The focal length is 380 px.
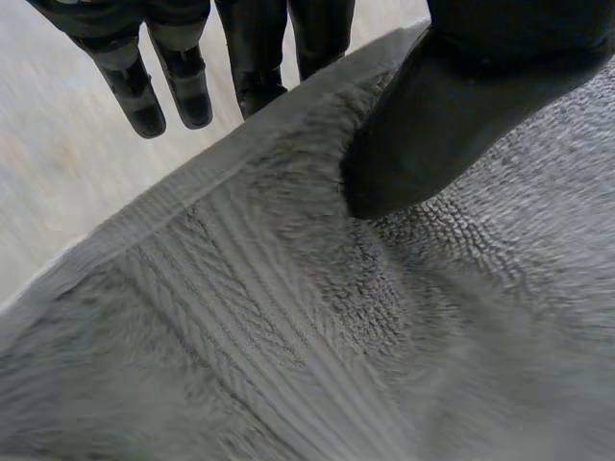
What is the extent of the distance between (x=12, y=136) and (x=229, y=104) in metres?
0.32

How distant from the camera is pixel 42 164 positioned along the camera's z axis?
0.55 m

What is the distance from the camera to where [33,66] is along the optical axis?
1.796 ft

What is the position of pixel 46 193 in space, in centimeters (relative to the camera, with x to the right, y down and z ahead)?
(-38.4, -5.9, 54.9)

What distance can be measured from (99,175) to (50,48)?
0.652 feet

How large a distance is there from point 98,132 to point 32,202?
0.458 feet

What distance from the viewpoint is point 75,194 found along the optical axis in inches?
22.12

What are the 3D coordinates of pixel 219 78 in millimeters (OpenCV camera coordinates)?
(-153, -268, 647)

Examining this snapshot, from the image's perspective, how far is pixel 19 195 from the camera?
53.8cm

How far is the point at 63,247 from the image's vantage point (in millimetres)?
553

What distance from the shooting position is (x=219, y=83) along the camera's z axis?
25.47 inches

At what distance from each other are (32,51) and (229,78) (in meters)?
0.29

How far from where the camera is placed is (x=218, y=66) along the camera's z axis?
0.65 metres

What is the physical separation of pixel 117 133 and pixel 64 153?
8.0 cm

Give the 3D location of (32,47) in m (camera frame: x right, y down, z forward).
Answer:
(-0.406, -0.274, 0.550)

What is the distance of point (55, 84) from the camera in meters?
0.56

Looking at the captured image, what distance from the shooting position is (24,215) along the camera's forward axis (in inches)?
21.19
